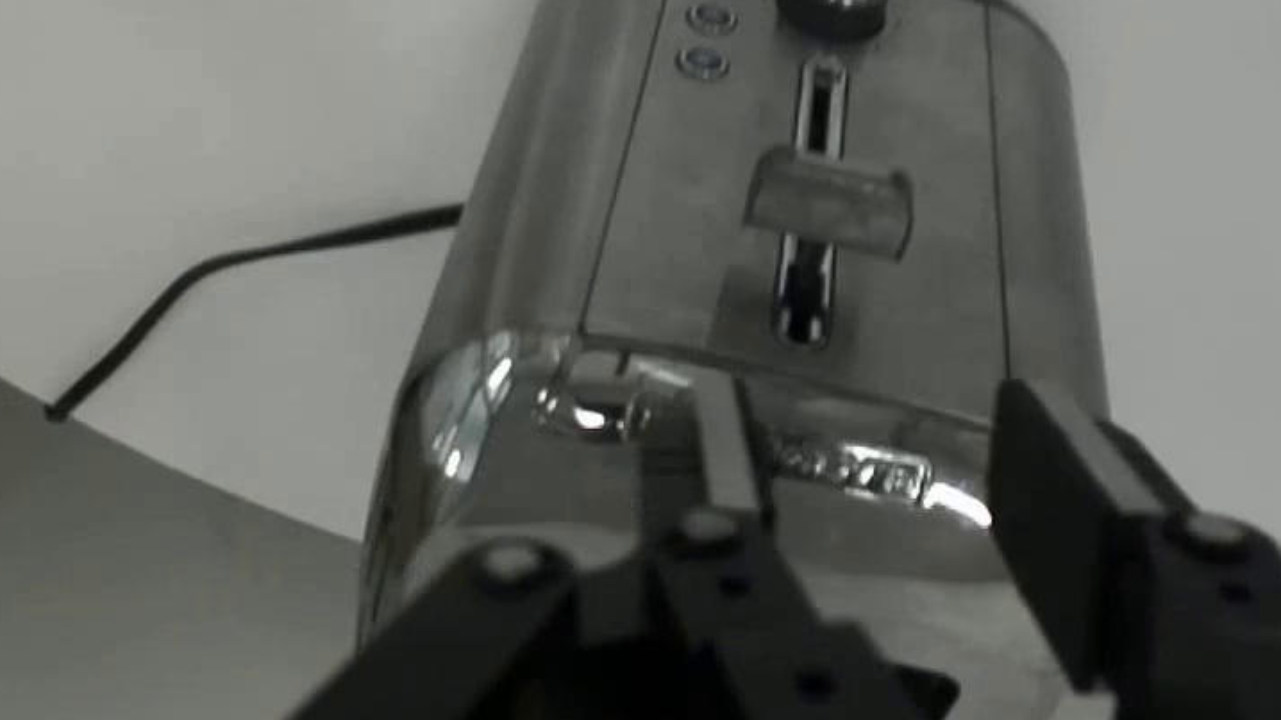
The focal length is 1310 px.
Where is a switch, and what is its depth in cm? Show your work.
Pixel: (831, 204)
Edge pixels: (750, 183), (914, 220)
Span in the image = √((914 − 750)² + (220 − 183)²) = 168 px
Physical span ≈ 3.1 cm
Distance from the camera = focal length × physical span / span in the image = 1310 × 3.1 / 168 = 24.2 cm
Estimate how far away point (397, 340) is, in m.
0.468
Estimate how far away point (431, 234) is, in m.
0.433
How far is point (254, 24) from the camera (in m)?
0.396
